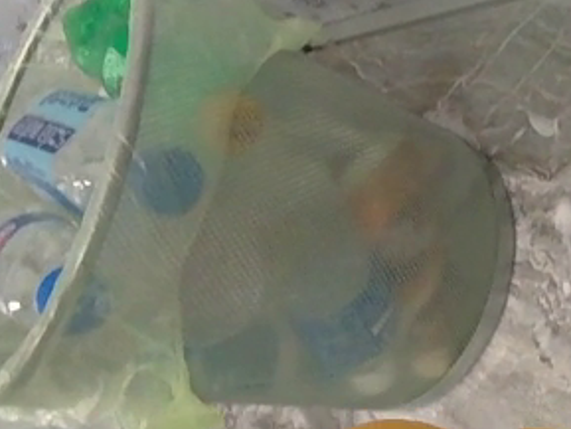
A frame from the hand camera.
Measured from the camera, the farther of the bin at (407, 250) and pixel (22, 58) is pixel (22, 58).
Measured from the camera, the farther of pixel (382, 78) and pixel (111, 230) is pixel (382, 78).
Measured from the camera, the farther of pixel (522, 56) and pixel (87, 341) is pixel (522, 56).
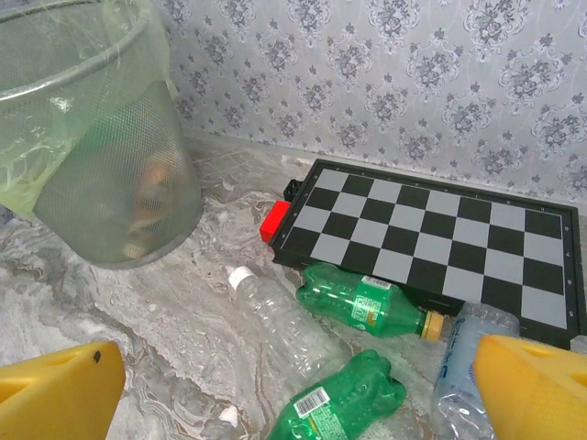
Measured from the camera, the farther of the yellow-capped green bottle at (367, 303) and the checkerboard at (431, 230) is the checkerboard.
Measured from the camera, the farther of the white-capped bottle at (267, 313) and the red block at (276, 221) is the red block.
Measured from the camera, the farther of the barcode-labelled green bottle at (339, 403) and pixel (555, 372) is the barcode-labelled green bottle at (339, 403).
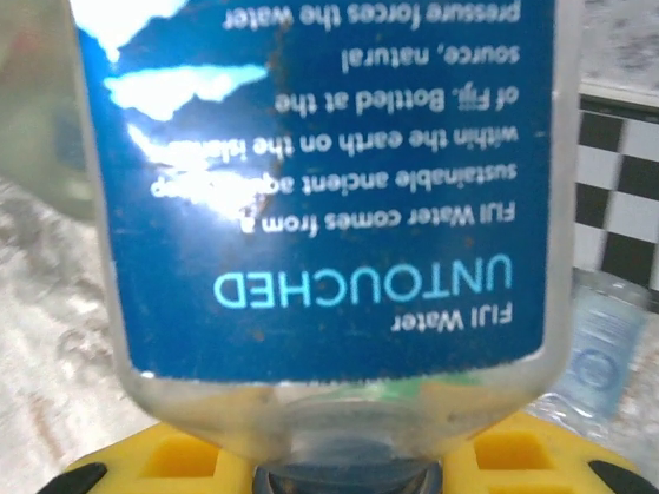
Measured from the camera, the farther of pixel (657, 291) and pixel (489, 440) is pixel (657, 291).
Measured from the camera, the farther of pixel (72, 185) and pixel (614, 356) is pixel (72, 185).
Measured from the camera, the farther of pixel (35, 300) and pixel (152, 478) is pixel (35, 300).
